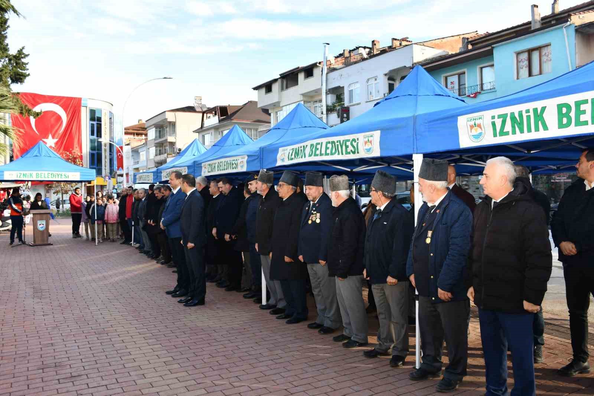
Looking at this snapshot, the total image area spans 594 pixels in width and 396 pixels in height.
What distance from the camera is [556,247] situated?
4.49 m

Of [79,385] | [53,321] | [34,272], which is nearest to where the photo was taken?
[79,385]

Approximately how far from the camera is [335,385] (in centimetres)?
459

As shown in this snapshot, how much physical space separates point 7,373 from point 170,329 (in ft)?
6.76

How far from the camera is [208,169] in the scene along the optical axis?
1069 cm

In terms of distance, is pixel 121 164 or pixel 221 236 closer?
pixel 221 236

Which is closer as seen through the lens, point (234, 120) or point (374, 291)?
point (374, 291)

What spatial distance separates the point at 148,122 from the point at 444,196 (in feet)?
258

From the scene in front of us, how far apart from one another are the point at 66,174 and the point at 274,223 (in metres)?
13.0

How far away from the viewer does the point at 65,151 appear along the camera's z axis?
54.3m

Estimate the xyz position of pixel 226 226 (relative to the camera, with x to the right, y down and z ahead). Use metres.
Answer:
(-1.34, 0.53, 9.16)

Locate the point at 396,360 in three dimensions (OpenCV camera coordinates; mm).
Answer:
(1044, 1712, 5059)

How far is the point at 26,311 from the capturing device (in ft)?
25.6

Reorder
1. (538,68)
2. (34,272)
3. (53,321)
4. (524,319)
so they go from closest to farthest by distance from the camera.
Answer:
(524,319), (53,321), (34,272), (538,68)

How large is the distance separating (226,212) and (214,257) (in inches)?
42.4

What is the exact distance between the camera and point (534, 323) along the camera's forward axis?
5.09 metres

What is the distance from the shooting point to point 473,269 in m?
3.89

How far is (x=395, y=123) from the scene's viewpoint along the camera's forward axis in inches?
204

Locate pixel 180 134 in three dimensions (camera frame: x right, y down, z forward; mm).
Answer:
(-17329, -9480, 71625)

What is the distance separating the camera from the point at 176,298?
28.7ft

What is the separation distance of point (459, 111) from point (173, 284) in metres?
7.37

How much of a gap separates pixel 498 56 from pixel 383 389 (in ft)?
87.9

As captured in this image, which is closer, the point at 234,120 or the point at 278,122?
the point at 278,122
